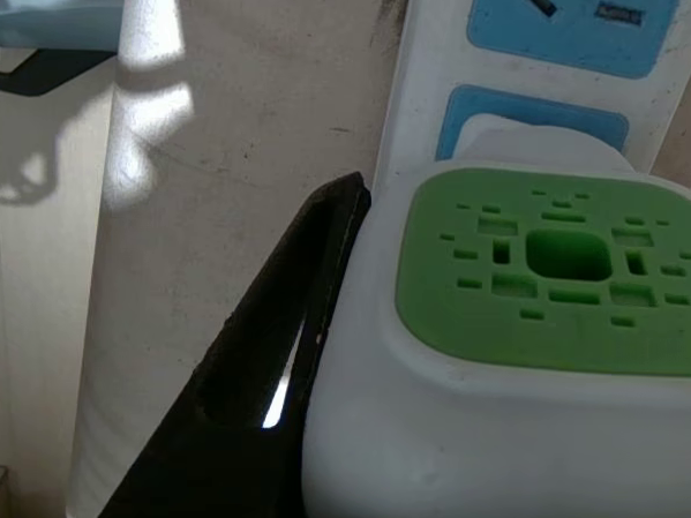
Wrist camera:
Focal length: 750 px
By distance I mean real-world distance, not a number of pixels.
<question>Report the point-to-point distance between the point at (160, 259) and the point at (489, 320).</question>
<answer>13.7 centimetres</answer>
<question>What margin of depth does the point at (647, 115) have over the point at (583, 338)?</question>
<answer>5.8 centimetres</answer>
<question>Which is at a greater distance from the camera, the point at (586, 51) or the point at (160, 259)?</question>
<answer>the point at (160, 259)</answer>
<question>Find how much deeper the point at (54, 244) is than the point at (242, 474) in this image.</question>
<answer>106.8 centimetres</answer>
<question>At what distance from the camera does the point at (489, 320) appear?</question>
<answer>7.6 centimetres</answer>
<question>Any idea how far the point at (242, 474) is from the point at (586, 51)?</question>
<answer>9.2 centimetres</answer>
<question>Could you tell me how far apart the point at (647, 115) and the point at (583, 338) really are?</question>
<answer>7.5 centimetres</answer>
